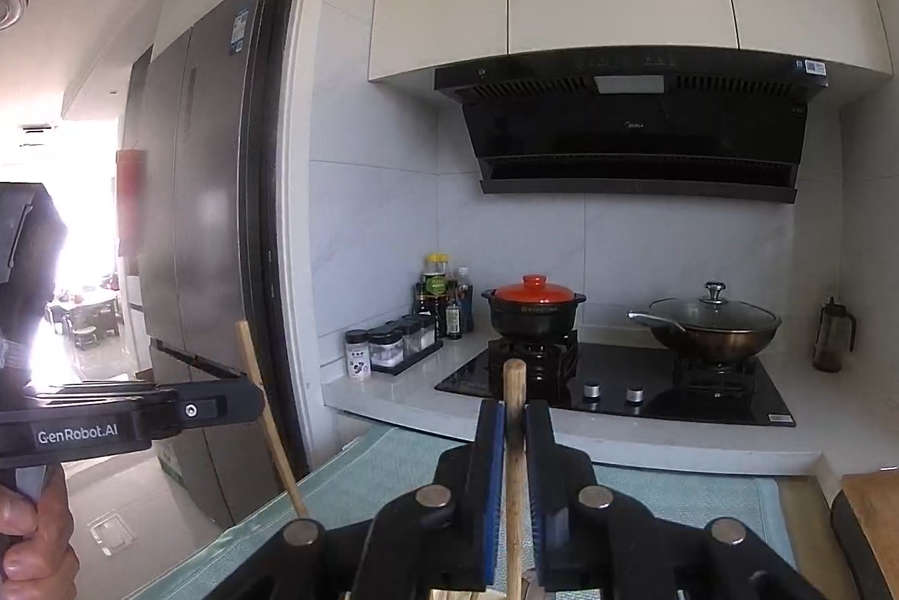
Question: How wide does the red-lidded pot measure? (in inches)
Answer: 7.9

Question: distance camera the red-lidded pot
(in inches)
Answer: 37.5

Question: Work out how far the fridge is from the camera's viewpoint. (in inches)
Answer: 34.8

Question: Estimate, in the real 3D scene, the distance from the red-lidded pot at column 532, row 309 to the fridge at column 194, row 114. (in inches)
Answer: 42.8

